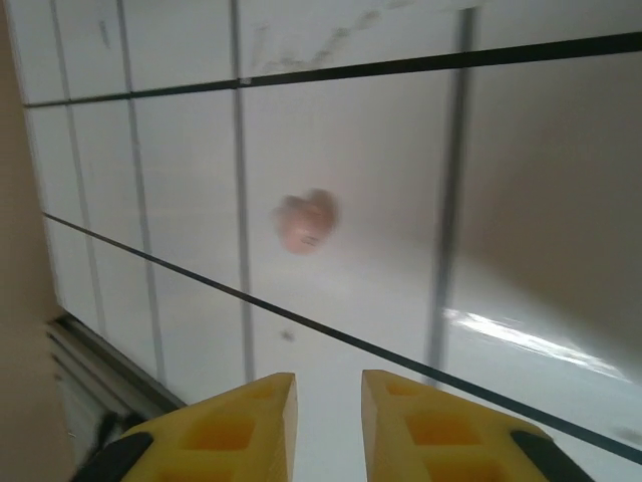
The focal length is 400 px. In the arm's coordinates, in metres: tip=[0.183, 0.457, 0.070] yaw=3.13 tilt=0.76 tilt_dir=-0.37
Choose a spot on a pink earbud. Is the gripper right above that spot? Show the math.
Pink earbud: pixel (306, 221)
Spot straight below the gripper: (435, 320)
Offset right in the picture ≈ -0.056 m
Offset up in the picture ≈ 0.028 m
Picture right, in the arm's axes = (cos(yaw), sin(yaw)) = (cos(3.13), sin(3.13)) = (-1.000, 0.012)
Picture up, in the arm's axes = (-sin(yaw), cos(yaw)) = (-0.012, -1.000)
Move = offset right · picture right + offset up · picture up = -0.056 · (-1.000, 0.012) + 0.028 · (-0.012, -1.000) = (0.056, -0.029) m
Target = tip + move = (0.183, 0.457) + (0.056, -0.029) = (0.239, 0.428) m
Length of the move = √(0.056² + (-0.029)²) = 0.063 m
Lined up (within 0.02 m)? 0.063 ≥ 0.02, so no
